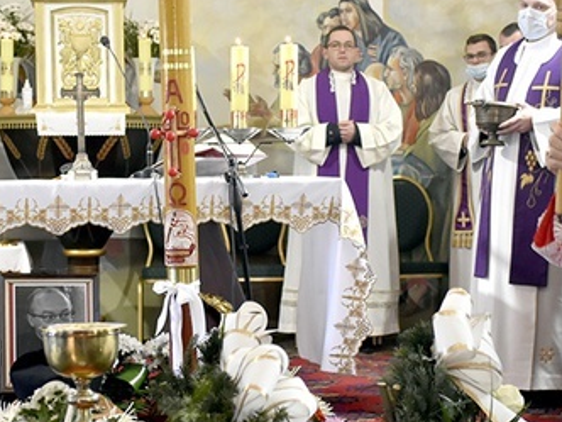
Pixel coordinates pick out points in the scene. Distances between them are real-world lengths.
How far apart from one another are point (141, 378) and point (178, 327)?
2.12 ft

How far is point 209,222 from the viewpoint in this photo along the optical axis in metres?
7.06

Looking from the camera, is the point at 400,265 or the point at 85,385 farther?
the point at 400,265

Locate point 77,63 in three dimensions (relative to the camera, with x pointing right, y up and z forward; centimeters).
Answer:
(-114, 82, 822)

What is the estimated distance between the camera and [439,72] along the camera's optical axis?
10.2 metres

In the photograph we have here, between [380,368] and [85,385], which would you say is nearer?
[85,385]

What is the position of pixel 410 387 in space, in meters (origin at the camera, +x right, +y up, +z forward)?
(0.16, -0.22, 1.78)

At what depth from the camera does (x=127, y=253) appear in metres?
8.11

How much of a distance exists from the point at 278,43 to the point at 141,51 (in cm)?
204

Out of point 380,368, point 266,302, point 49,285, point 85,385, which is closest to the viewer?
point 85,385

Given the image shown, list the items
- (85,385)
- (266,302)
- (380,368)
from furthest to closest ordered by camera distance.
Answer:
(266,302)
(380,368)
(85,385)

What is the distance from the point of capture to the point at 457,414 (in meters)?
1.76

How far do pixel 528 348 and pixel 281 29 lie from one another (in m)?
3.94

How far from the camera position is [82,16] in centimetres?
828

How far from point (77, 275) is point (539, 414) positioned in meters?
2.26

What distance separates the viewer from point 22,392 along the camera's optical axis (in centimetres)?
454

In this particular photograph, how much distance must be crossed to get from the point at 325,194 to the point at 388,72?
386cm

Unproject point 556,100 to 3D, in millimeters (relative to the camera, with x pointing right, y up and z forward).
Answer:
(1334, 534, 7059)

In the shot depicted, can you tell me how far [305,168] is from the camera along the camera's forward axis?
941 cm

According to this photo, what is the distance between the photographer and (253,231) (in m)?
9.69

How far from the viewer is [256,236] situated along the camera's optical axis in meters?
9.70

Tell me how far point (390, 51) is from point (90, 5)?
105 inches
